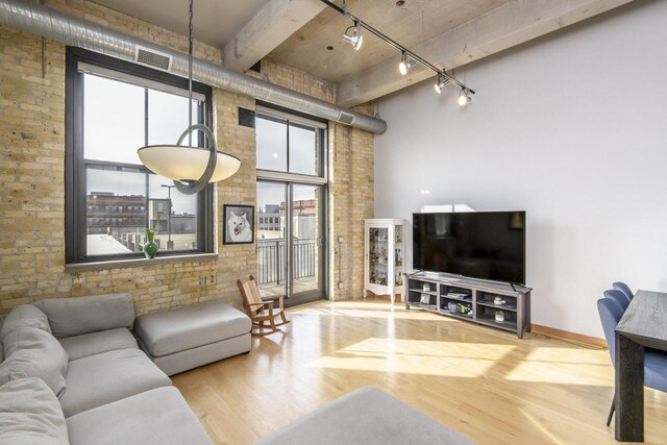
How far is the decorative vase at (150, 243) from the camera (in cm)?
374.6
